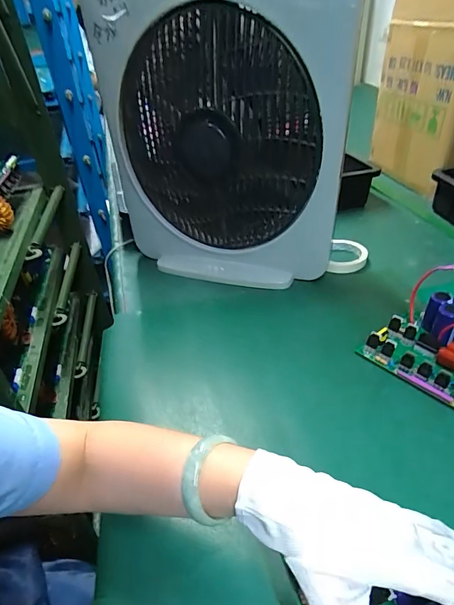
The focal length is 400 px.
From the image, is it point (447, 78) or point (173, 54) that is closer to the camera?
point (173, 54)

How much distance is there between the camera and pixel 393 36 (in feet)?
3.412

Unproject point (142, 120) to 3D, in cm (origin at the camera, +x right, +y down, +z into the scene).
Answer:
(-13.2, -26.2, 69.5)

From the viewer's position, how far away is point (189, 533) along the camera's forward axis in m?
0.351

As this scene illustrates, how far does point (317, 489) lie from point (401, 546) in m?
0.060

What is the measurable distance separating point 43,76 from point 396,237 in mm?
758

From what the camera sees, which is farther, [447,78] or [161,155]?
[447,78]

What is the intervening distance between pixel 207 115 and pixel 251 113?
7.1 centimetres

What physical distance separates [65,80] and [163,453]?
82.6 centimetres

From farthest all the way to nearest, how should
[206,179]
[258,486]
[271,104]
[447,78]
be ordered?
[447,78], [206,179], [271,104], [258,486]

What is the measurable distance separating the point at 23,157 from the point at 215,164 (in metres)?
0.393

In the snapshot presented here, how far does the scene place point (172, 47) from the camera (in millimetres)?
628

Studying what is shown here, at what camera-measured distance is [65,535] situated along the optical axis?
678 millimetres

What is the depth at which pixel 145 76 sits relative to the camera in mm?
644

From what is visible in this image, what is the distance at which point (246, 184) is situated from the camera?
0.660 m

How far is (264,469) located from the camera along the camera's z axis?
0.854ft

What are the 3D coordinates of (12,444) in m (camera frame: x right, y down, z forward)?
(-0.161, 0.109, 0.279)

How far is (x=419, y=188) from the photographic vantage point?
3.494 feet

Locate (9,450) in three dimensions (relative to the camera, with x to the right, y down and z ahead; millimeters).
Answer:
(-161, 112, 276)

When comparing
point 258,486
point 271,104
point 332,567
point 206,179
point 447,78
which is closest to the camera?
point 332,567

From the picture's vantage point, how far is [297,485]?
25.4cm

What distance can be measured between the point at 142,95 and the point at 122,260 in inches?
10.93

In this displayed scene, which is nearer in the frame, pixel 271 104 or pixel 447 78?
pixel 271 104
